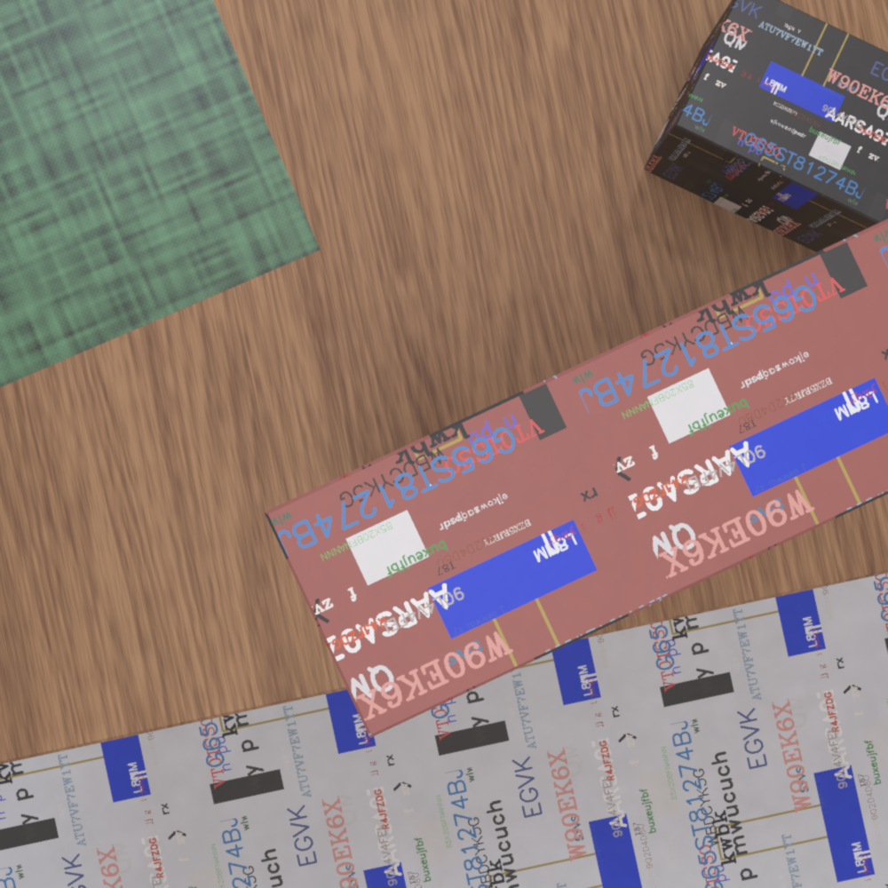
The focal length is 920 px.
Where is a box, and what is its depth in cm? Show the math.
Location: (601, 487)
Opposite edges: (575, 366), (681, 590)
Size in the image = √((681 - 575)² + (590 - 366)²) = 248 px
True size ≈ 5.7 cm
Distance from the camera = focal length × true size / size in the image = 920 × 5.7 / 248 = 21.1 cm
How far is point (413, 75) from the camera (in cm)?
47.3
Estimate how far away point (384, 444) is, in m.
0.472
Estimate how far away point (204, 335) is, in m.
0.472
